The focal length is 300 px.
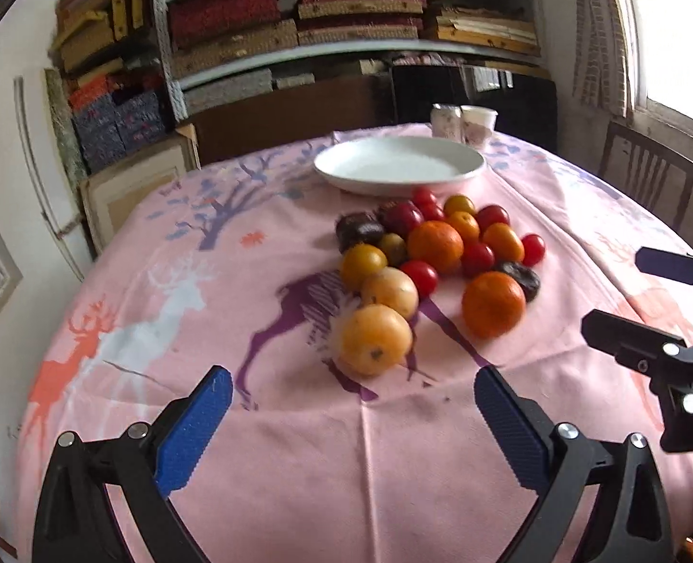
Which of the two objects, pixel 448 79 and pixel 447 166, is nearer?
pixel 447 166

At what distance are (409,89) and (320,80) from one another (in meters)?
0.377

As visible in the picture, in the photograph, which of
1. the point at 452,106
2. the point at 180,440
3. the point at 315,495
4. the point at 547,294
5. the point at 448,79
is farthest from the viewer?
the point at 448,79

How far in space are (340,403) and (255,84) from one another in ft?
4.331

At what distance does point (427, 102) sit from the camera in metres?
1.069

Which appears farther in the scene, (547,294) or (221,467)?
(547,294)

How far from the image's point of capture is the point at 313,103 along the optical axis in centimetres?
108.2

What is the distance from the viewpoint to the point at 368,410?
0.516ft

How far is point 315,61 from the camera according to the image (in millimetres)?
1085

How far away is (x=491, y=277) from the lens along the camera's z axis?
182mm

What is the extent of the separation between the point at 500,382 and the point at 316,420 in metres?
0.108

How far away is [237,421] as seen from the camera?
161mm

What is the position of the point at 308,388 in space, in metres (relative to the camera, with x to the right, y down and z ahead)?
(-0.024, 0.067, 0.177)

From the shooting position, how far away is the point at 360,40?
3.154 feet

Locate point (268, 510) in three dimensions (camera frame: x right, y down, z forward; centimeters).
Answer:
(-4.2, 11.9, 11.7)

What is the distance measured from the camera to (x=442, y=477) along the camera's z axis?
121 mm

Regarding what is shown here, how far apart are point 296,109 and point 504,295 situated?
1.211 m
